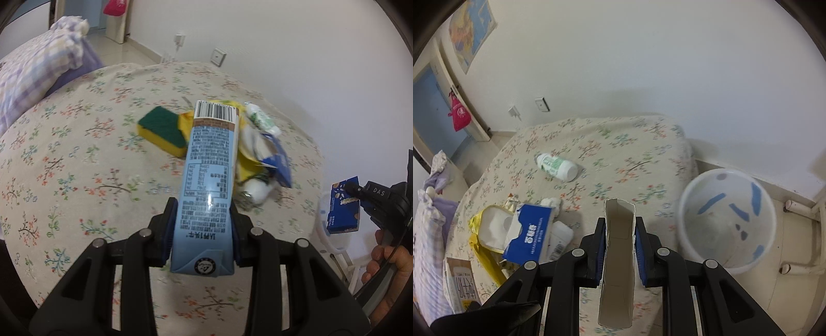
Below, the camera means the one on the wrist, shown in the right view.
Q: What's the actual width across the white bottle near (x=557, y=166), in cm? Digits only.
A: 4.1
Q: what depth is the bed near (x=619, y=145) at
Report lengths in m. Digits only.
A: 0.318
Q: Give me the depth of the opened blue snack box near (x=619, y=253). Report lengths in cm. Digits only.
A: 9.9
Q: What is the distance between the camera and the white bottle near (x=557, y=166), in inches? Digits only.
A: 11.3
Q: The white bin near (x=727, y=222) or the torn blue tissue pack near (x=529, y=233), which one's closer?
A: torn blue tissue pack
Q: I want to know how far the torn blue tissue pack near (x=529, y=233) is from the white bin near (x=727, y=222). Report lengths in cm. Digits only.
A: 40.7
